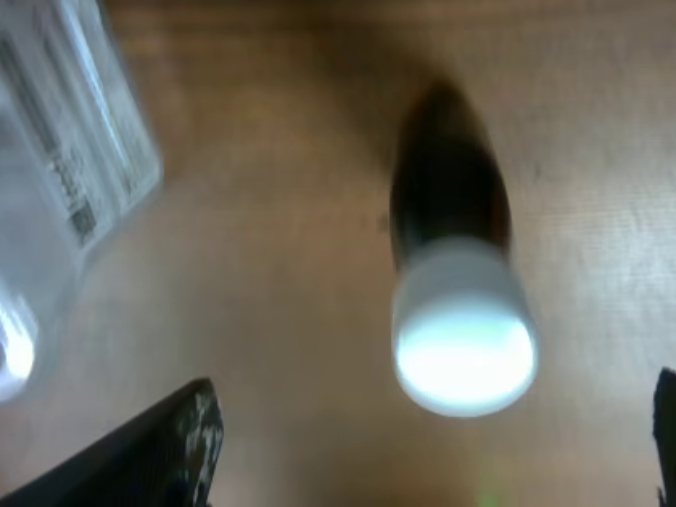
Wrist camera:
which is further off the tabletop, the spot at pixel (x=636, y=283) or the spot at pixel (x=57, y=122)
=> spot at pixel (x=57, y=122)
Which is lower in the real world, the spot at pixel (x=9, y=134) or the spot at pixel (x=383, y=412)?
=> spot at pixel (x=383, y=412)
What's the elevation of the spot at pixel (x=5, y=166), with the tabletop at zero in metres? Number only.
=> 0.08
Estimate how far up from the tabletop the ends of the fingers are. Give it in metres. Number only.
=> 0.12
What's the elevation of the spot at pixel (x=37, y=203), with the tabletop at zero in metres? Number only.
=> 0.08
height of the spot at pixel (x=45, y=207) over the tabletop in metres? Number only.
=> 0.07
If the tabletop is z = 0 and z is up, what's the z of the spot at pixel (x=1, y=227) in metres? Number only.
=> 0.09
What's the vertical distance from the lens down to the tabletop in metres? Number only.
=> 0.19
